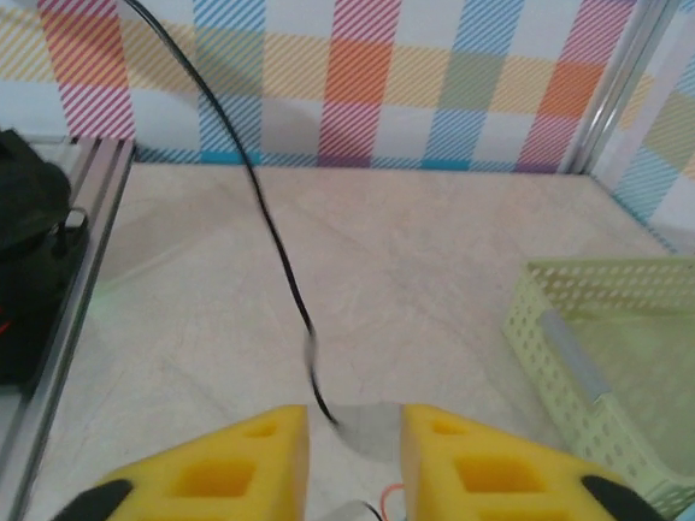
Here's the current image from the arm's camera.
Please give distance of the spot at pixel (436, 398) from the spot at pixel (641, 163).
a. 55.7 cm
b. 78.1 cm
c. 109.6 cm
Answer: a
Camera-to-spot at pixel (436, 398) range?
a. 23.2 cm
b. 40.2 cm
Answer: b
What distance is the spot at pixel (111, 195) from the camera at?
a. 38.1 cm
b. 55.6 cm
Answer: b
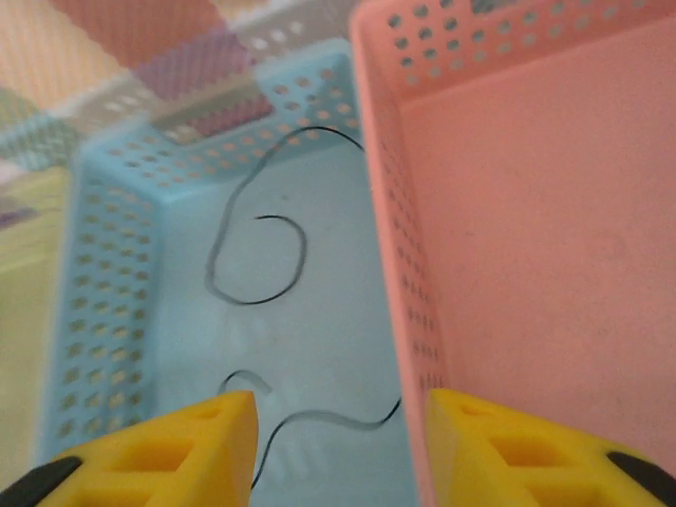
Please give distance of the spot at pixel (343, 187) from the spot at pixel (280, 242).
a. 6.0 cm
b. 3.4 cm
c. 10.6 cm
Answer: a
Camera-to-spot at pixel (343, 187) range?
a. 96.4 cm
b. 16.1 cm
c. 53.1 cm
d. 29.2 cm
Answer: d
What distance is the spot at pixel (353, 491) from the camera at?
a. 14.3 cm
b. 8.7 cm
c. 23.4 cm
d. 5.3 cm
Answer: c
